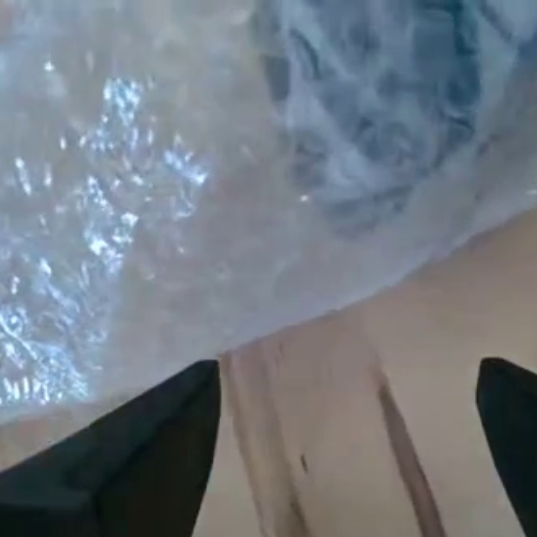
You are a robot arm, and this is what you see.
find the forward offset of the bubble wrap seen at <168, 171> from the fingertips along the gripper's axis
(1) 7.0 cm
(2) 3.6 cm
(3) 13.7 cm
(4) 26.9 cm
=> (1)
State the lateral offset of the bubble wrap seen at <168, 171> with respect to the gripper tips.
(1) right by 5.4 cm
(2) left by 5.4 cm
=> (2)
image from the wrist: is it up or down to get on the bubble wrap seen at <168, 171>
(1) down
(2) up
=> (2)
